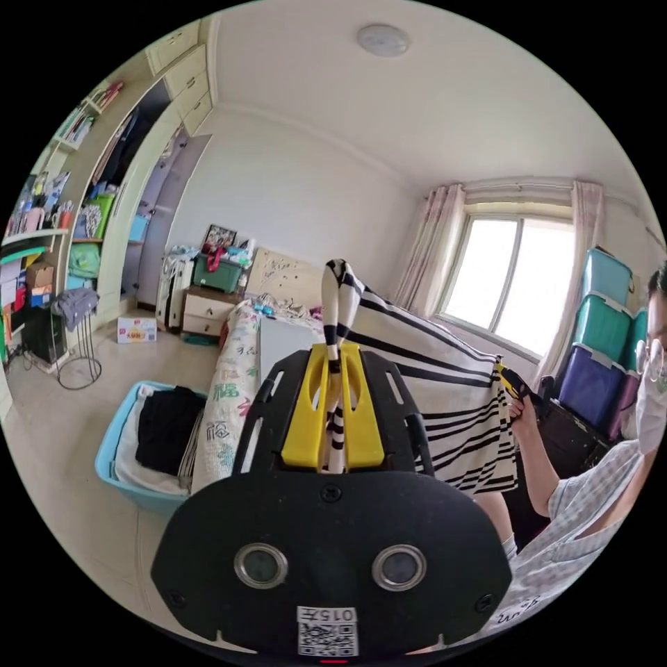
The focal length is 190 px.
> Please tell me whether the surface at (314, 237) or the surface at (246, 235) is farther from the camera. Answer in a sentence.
Between the surface at (314, 237) and the surface at (246, 235), the greater distance from the camera belongs to the surface at (314, 237).
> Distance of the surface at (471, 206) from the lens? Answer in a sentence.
Along the camera's viewing axis, the surface at (471, 206) is 1.99 m out.
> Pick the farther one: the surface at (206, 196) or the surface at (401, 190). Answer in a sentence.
As for the surface at (206, 196) and the surface at (401, 190), the farther away is the surface at (401, 190).
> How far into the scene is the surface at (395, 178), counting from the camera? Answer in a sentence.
Along the camera's viewing axis, the surface at (395, 178) is 2.53 m out.
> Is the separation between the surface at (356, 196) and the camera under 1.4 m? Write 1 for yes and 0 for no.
0
